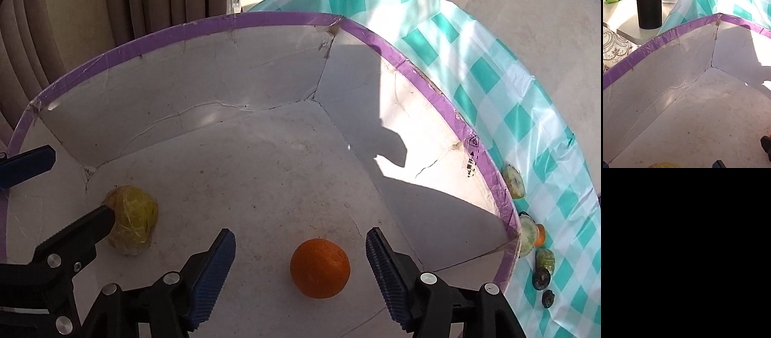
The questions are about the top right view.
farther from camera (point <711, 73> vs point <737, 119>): point <711, 73>
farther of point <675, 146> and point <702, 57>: point <702, 57>
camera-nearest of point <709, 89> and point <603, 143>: point <603, 143>
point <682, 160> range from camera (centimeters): 20
